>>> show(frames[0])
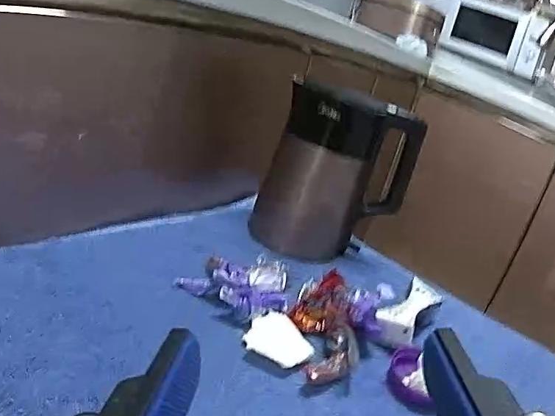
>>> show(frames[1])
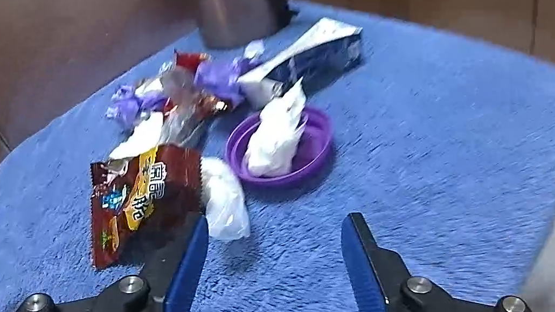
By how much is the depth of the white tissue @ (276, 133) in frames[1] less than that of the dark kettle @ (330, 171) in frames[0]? 382 millimetres
